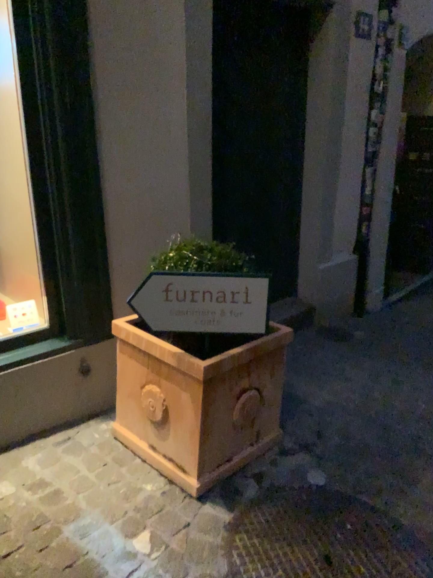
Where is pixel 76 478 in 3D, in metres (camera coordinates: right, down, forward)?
(-0.54, 0.76, 1.88)

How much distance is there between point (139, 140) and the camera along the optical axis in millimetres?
2293

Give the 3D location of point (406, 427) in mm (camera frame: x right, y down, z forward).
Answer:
(944, 714, 2391)

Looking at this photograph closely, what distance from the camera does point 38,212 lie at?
6.88 feet

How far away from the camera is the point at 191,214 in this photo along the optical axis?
264 centimetres

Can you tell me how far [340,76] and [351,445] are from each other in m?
2.40

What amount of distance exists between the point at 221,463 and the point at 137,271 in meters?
1.02

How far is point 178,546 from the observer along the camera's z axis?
1.60 meters

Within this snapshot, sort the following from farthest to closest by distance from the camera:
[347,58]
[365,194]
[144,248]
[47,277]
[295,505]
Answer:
[365,194]
[347,58]
[144,248]
[47,277]
[295,505]

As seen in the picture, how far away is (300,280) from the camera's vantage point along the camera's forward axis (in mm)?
3727

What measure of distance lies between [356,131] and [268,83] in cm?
83

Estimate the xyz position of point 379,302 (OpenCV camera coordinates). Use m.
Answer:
(1.45, 0.18, 4.29)

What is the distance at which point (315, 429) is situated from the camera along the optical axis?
7.60ft

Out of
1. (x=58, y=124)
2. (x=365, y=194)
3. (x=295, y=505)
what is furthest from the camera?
(x=365, y=194)

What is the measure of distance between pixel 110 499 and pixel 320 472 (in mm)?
862

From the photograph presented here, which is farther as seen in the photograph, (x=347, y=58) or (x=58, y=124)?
(x=347, y=58)

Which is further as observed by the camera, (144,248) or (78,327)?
(144,248)

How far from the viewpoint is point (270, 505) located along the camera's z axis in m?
1.82

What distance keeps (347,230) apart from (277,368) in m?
1.94

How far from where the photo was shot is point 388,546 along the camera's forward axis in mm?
1664

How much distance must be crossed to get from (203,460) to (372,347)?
74.8 inches

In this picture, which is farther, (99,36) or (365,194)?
(365,194)

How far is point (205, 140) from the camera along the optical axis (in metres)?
2.60
